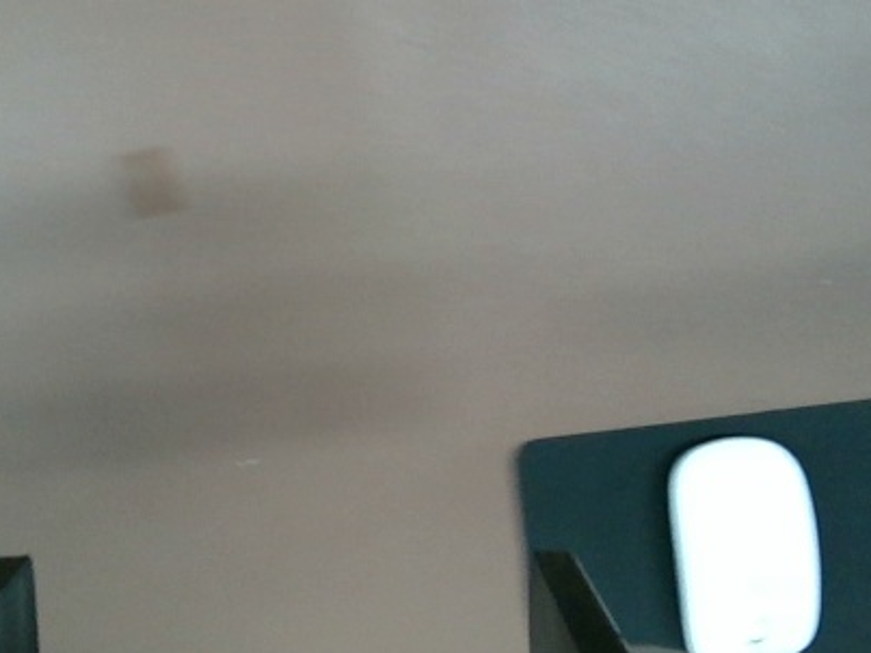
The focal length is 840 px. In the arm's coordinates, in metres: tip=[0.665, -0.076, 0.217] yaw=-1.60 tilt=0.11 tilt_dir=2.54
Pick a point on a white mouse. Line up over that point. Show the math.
White mouse: at (744, 522)
Going straight down, the gripper lands at: (345, 301)
Gap right in the picture ≈ 0.176 m
Gap up in the picture ≈ -0.099 m
Picture right, in the arm's axes = (cos(yaw), sin(yaw)) = (cos(-1.60), sin(-1.60)) = (-0.029, -1.000)
Picture up, in the arm's axes = (-sin(yaw), cos(yaw)) = (1.000, -0.029)
Move = gap right × picture right + gap up × picture up = 0.176 × (-0.029, -1.000) + (-0.099) × (1.000, -0.029) = (-0.104, -0.173) m
Goal = tip + move = (0.665, -0.076) + (-0.104, -0.173) = (0.561, -0.249) m
Distance to move = √((-0.104)² + (-0.173)²) = 0.202 m
Lined up to begin with (within 0.02 m)? 0.202 ≥ 0.02, so no
